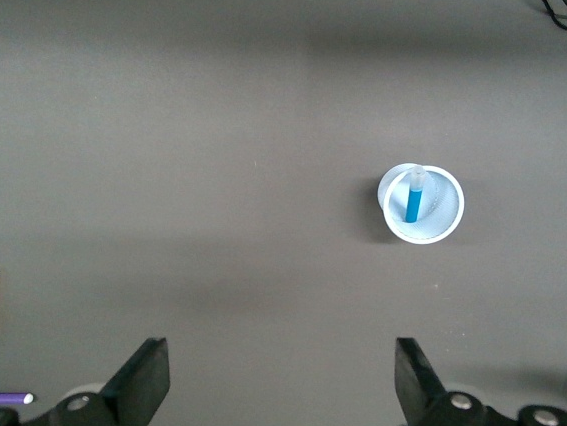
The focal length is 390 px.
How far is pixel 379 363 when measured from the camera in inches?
22.71

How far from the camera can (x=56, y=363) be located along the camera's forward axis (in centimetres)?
62.8

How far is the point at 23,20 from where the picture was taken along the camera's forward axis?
21.22 inches

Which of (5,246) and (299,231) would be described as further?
(5,246)

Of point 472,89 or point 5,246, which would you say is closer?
point 472,89

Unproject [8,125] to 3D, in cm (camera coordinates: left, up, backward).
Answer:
(39.3, 12.5, -56.6)

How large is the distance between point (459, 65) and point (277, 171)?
0.913 feet

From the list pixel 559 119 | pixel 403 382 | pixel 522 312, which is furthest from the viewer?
pixel 522 312

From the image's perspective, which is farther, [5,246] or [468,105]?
[5,246]

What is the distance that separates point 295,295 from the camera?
57.0 cm

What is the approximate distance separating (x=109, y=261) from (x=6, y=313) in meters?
0.20

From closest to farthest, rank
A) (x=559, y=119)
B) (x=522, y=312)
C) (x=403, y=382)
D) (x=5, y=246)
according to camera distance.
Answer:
(x=403, y=382) < (x=559, y=119) < (x=522, y=312) < (x=5, y=246)

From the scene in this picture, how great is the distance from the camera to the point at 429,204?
1.702 feet

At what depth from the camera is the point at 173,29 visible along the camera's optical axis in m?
0.52

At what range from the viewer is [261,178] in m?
0.55

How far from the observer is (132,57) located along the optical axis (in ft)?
1.75

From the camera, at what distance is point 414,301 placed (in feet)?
1.82

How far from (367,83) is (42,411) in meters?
0.72

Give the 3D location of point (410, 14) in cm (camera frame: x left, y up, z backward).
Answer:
(-16.4, 25.7, -49.1)

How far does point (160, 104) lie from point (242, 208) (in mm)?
182

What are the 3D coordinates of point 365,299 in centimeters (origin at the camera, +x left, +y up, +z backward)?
(-12.0, -12.7, -56.2)

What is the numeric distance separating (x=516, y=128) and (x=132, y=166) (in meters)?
0.53

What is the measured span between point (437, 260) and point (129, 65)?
50.7 centimetres
